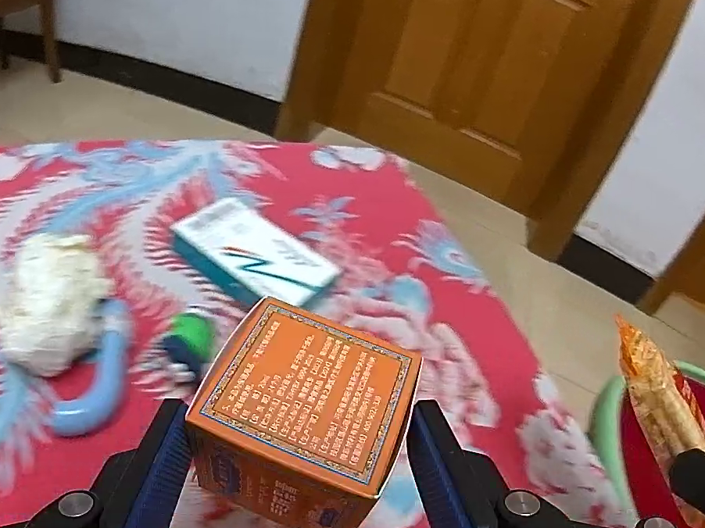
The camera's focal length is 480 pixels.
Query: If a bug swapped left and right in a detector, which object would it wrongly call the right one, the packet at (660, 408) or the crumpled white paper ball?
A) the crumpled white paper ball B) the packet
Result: A
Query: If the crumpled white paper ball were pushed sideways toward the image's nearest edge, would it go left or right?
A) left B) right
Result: A
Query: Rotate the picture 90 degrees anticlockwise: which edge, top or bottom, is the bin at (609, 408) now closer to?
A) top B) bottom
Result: A
